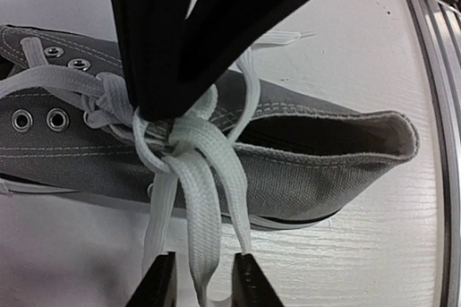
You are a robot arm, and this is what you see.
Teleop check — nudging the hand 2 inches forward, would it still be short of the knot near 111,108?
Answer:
No.
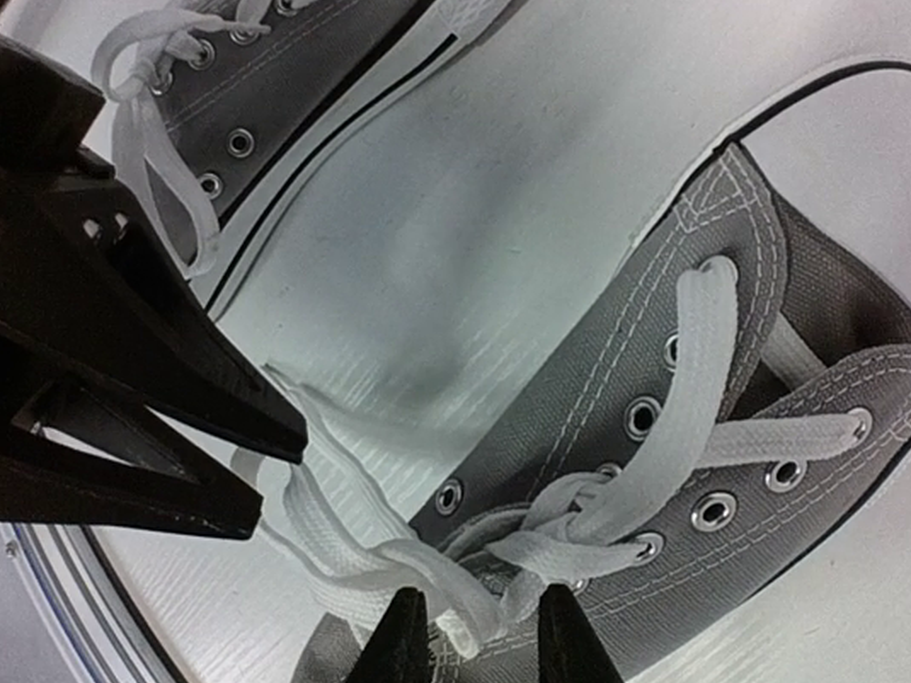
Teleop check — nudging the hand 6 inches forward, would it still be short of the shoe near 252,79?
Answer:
No.
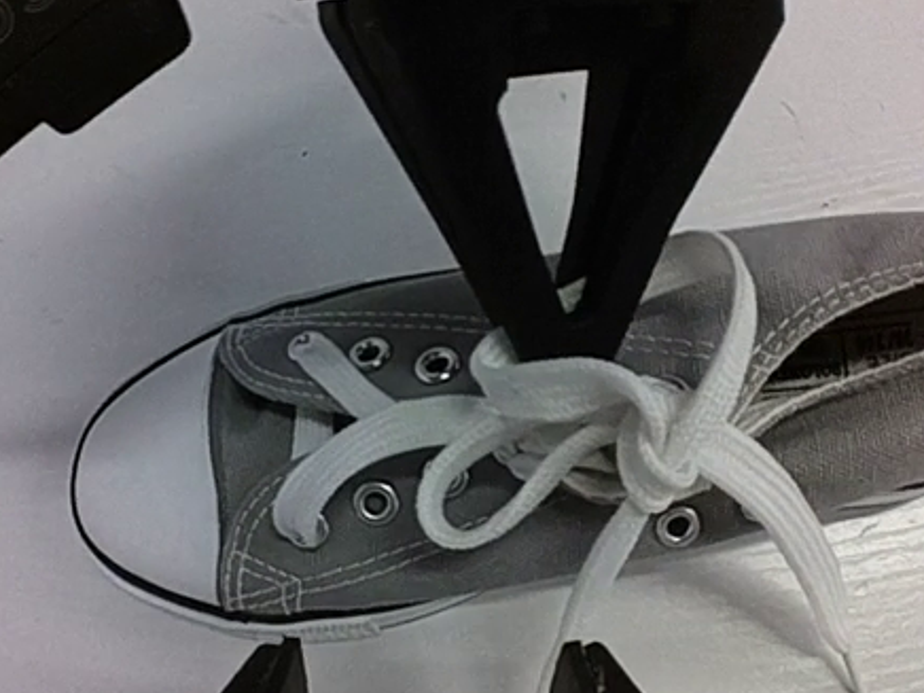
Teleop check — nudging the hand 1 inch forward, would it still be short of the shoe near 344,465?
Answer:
Yes.
